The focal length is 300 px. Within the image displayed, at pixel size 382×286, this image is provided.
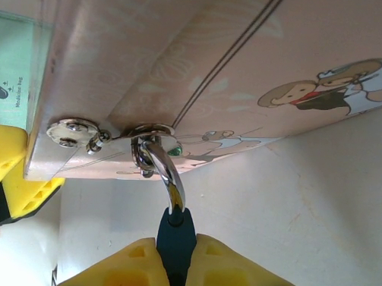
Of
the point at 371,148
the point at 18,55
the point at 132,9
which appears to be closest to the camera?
the point at 132,9

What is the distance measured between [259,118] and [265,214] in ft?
0.162

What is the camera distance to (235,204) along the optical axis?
136 mm

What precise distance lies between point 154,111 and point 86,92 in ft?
0.061

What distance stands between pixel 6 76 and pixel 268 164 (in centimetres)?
52.8

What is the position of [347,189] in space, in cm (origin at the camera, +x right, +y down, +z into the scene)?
(4.7, 1.4, 9.2)

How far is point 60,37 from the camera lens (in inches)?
1.63

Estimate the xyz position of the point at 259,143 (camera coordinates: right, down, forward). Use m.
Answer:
(0.026, 0.000, 0.118)

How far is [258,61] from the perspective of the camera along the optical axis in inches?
2.13

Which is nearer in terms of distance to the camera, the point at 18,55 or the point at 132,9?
the point at 132,9

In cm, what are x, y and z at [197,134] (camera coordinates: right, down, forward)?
(0.2, -0.3, 9.5)

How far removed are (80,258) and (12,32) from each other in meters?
0.397

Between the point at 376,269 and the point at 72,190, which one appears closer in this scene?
the point at 376,269

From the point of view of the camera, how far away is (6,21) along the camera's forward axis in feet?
1.620

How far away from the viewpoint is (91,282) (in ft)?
0.216

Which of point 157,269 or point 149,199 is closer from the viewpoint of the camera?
point 157,269

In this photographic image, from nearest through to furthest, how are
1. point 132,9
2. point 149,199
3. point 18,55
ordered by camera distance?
point 132,9
point 149,199
point 18,55

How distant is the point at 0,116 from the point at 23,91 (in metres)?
0.058

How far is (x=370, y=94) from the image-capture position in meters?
0.077

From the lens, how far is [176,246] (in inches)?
3.38

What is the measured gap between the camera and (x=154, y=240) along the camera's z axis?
91mm

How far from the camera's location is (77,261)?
17.14 inches

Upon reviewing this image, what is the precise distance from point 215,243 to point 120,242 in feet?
0.658
